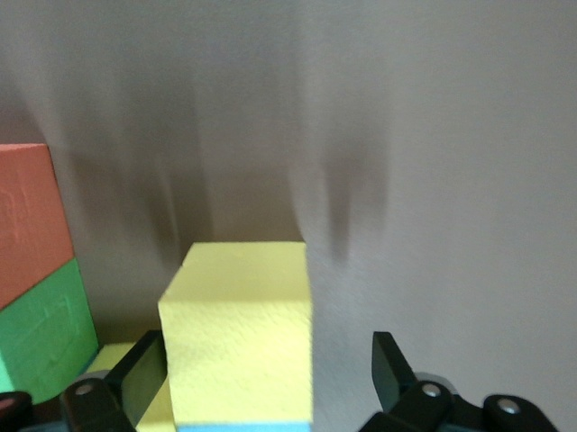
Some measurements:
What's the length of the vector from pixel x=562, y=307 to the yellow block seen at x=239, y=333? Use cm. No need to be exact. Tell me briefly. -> Close to 19 cm.
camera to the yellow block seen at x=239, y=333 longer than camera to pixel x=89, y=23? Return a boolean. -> false
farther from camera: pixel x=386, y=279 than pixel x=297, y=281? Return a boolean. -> true
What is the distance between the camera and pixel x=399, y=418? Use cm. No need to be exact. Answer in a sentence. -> It's 9 cm away.
